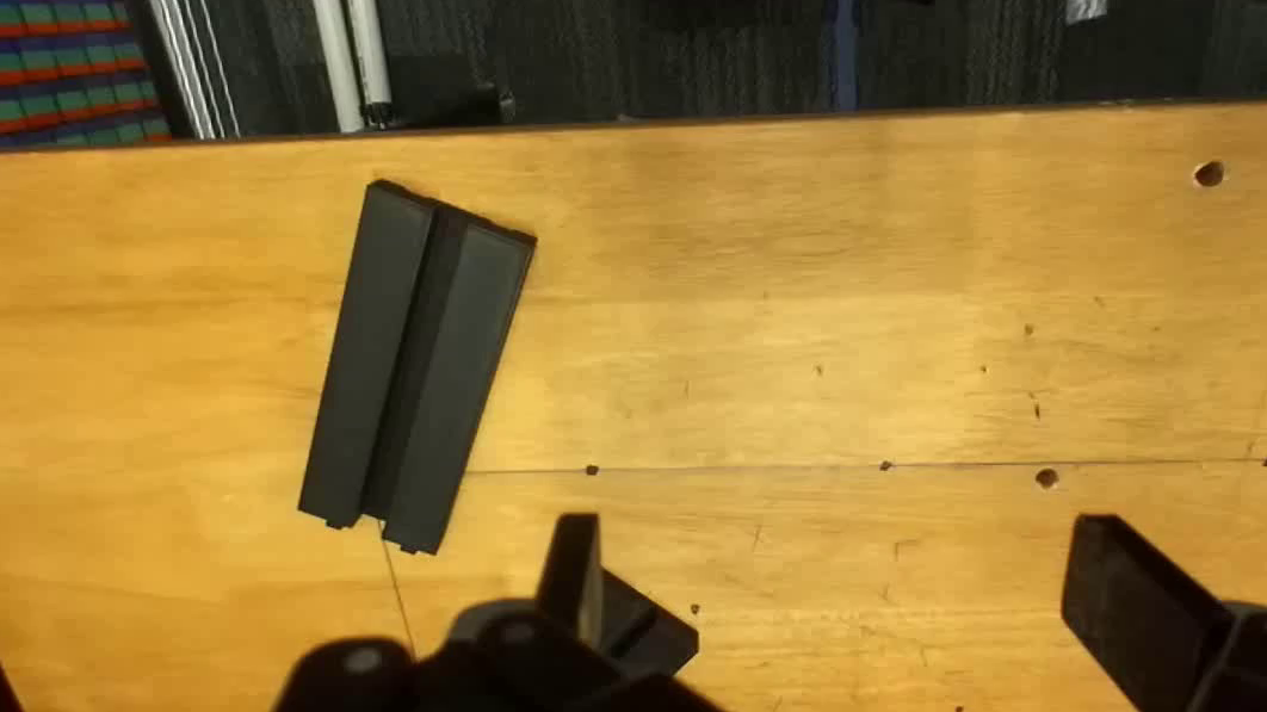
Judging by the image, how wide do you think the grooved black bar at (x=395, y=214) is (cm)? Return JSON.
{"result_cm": 2.5}
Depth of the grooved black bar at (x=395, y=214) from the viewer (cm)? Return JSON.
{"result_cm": 32.3}
